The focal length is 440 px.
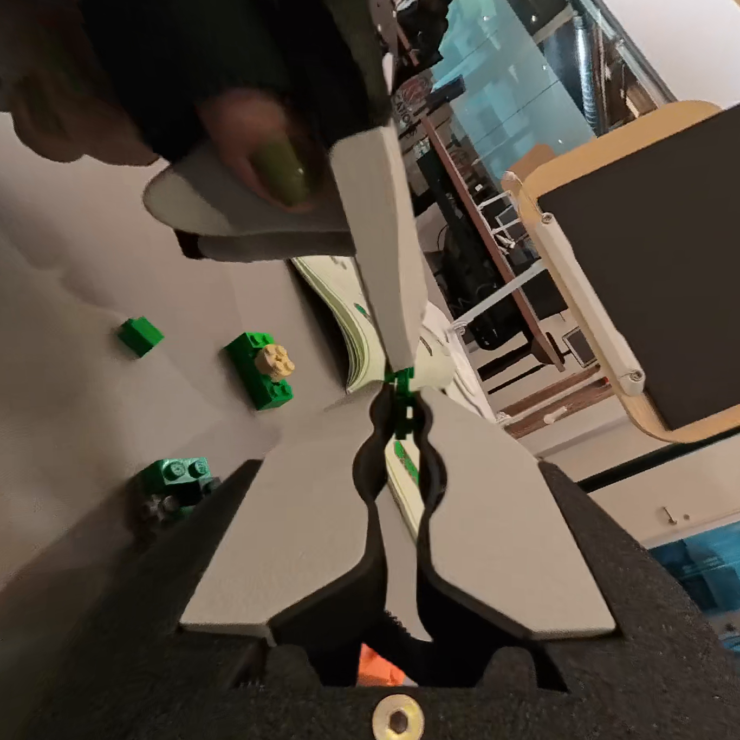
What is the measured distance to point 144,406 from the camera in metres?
0.151

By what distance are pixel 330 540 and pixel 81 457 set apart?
8.8 centimetres

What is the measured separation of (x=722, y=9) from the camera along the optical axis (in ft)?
11.793

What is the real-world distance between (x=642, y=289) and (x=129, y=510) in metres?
0.473

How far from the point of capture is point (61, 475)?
0.387 ft

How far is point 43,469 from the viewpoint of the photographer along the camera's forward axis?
11.5 centimetres

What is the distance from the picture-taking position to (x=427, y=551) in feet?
0.231

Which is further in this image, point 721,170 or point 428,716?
point 721,170

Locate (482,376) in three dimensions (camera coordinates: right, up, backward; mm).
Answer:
(563, -47, -2110)

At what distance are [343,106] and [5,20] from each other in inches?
3.20

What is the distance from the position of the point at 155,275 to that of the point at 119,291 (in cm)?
2.2

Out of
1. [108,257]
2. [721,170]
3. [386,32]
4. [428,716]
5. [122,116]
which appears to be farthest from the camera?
[386,32]

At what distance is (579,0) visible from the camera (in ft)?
14.415

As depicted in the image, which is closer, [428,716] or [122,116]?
[428,716]

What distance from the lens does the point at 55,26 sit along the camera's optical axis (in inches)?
4.52

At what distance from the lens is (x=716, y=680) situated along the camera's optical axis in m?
0.049

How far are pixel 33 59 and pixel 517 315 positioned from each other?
5.848ft

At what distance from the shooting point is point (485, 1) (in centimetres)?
494.9

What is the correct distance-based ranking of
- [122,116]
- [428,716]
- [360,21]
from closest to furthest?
[428,716] → [360,21] → [122,116]

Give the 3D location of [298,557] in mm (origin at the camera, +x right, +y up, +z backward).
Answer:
(-12, -32, -71)

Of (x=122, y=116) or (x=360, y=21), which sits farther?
(x=122, y=116)

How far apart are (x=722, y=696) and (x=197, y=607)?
2.86 inches

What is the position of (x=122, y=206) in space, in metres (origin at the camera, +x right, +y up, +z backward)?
(-0.100, 0.065, -0.196)
